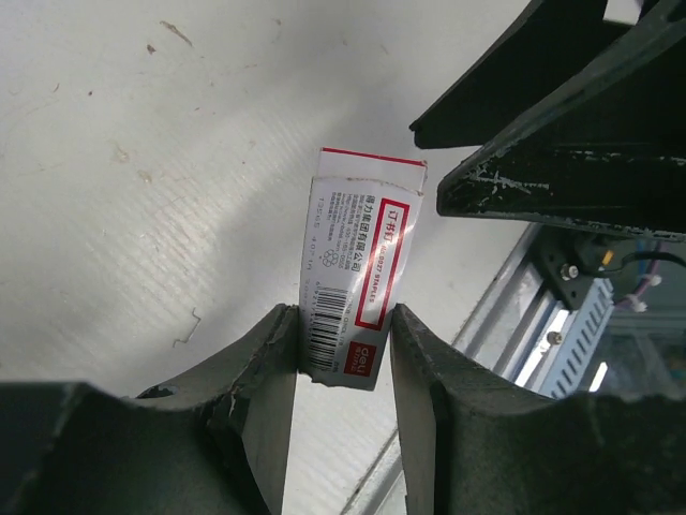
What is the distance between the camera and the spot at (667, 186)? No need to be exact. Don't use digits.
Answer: five inches
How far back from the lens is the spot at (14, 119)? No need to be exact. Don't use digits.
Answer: six inches
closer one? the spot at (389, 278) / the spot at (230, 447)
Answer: the spot at (230, 447)
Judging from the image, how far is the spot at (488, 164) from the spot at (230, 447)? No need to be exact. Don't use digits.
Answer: four inches
